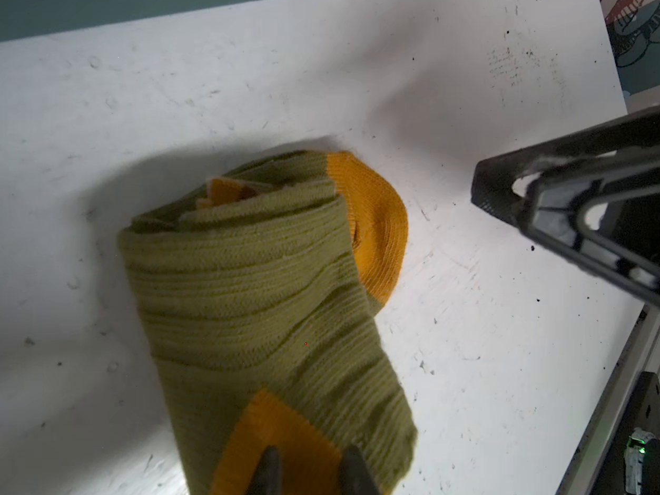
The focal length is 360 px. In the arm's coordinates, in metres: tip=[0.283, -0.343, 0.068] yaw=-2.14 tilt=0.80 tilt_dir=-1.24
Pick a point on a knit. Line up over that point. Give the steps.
Knit: pixel (257, 306)
Spot straight below the gripper: (307, 465)
Offset right in the image ≈ -0.010 m
Offset up in the image ≈ 0.040 m
Image right, in the arm's axes = (cos(yaw), sin(yaw)) = (cos(-2.14), sin(-2.14)) = (-0.539, -0.842)
Image up, in the arm's axes = (-sin(yaw), cos(yaw)) = (0.842, -0.539)
Move = offset right × image right + offset up × image up = -0.010 × (-0.539, -0.842) + 0.040 × (0.842, -0.539) = (0.039, -0.013) m
Goal = tip + move = (0.283, -0.343) + (0.039, -0.013) = (0.322, -0.356) m
Length of the move = √(0.039² + (-0.013)²) = 0.041 m
Lined up already (within 0.02 m)? 0.041 ≥ 0.02, so no
